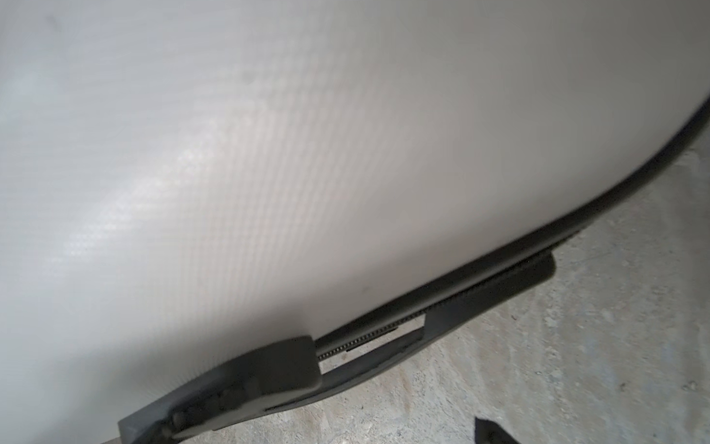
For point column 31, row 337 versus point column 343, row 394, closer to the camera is point column 31, row 337.
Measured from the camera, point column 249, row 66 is 4.3cm away.
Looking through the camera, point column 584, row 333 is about 18.1cm away.
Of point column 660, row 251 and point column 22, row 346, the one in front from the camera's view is point column 22, row 346.
